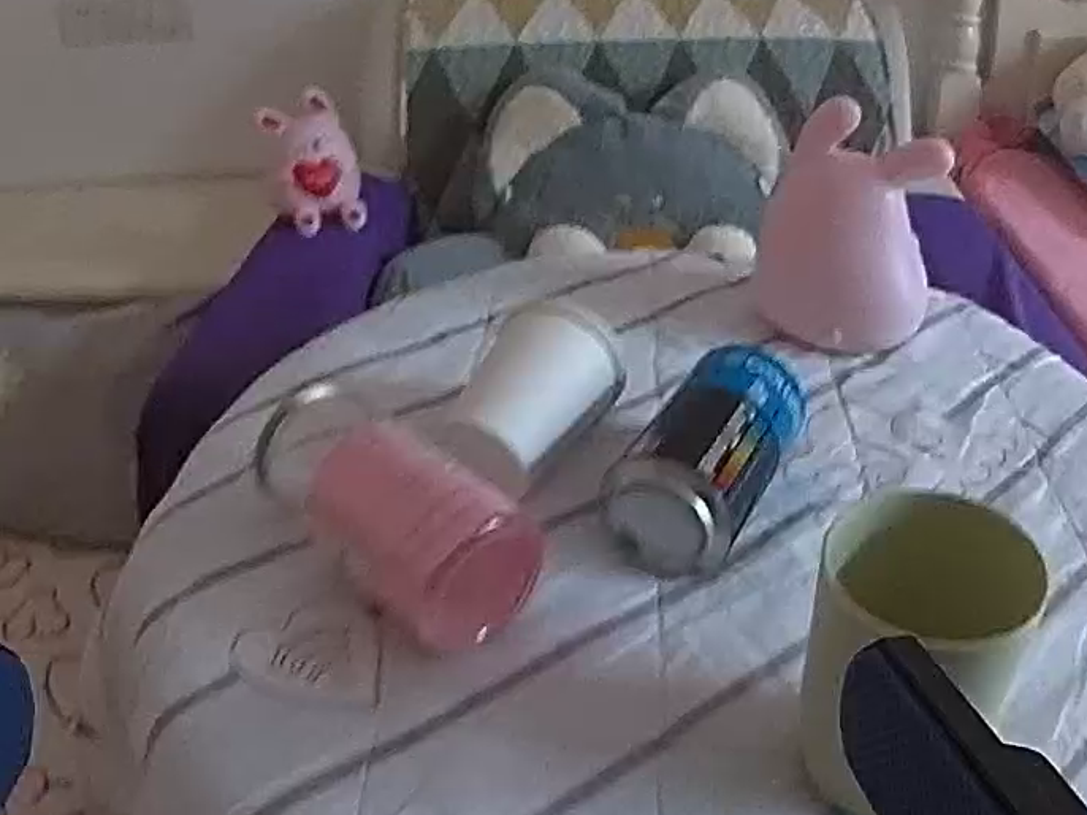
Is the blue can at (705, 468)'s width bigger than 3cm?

yes

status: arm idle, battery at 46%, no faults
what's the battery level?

The battery is at 46%.

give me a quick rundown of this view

A round table with a striped white cloth holds a few cups, a can lying on its side and a pink eared object, with a grey plush behind it and a dark gripper part at the lower right.

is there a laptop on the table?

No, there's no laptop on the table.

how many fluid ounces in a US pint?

There are 16 US fluid ounces in a US pint.

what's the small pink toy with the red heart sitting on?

It's sitting on something purple beside the table.

